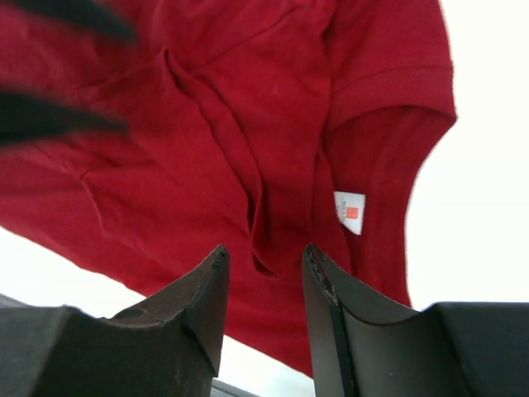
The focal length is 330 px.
Query: Report fingertip-to-white tag range. Answer in a sentence.
Result: The white tag is 0.079 meters away.
Query: How far is the t-shirt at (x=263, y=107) from the end of the gripper fingers? Answer in a sentence.
Result: I'd put it at 0.100 meters.
